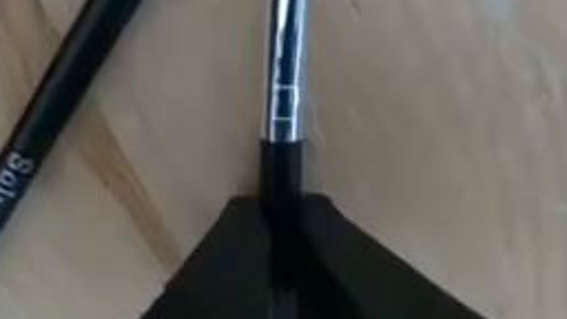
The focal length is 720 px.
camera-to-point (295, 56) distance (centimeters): 8.8
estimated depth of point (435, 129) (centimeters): 9.3
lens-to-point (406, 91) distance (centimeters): 9.0
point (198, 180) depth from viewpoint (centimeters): 9.3
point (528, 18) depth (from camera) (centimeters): 8.9
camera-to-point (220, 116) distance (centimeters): 9.0
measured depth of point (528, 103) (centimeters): 9.3
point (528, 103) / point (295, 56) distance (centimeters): 3.0
